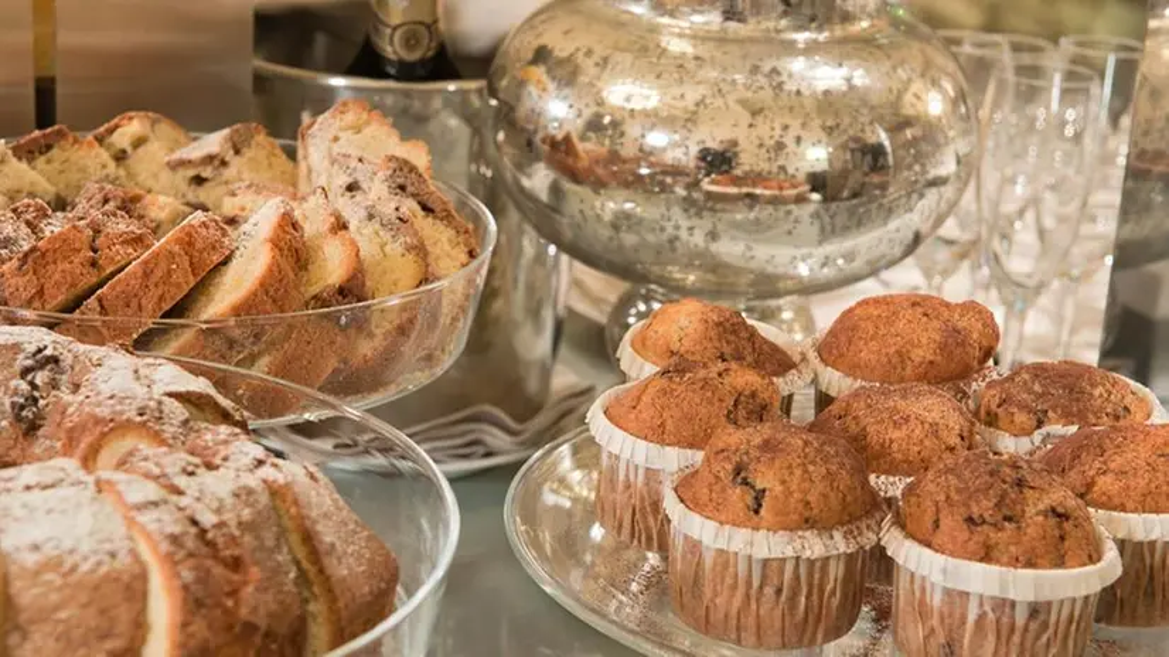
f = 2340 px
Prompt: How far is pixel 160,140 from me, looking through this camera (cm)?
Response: 91.3

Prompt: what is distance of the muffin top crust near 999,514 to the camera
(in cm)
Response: 74.6

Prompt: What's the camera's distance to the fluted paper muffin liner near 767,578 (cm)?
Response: 77.3

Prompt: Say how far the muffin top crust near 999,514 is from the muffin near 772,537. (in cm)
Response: 7.5

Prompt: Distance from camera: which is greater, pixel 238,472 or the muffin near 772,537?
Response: muffin near 772,537

